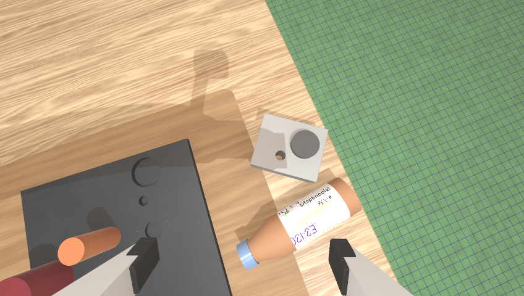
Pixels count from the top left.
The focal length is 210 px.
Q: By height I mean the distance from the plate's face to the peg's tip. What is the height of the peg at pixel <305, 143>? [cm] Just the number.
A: 0.8
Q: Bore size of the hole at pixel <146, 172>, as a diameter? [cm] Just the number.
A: 3.9
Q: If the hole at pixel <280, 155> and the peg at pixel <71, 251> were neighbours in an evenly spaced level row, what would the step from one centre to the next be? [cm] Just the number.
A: 22.8
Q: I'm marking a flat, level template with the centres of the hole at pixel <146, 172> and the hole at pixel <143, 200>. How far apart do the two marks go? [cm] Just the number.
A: 3.6
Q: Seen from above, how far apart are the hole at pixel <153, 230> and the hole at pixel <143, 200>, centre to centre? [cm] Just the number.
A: 3.9
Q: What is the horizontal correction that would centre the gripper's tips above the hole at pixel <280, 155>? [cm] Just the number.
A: 7.1
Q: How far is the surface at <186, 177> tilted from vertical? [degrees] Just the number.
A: 90
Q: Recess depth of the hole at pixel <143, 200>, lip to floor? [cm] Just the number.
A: 0.7
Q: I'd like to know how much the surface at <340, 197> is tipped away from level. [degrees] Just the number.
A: 15
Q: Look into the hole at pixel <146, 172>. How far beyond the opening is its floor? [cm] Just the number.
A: 0.7
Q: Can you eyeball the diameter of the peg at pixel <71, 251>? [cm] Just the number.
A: 2.6
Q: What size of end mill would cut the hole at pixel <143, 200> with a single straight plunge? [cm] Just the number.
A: 1.2
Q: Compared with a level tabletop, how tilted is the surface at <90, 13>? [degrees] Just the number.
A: 0
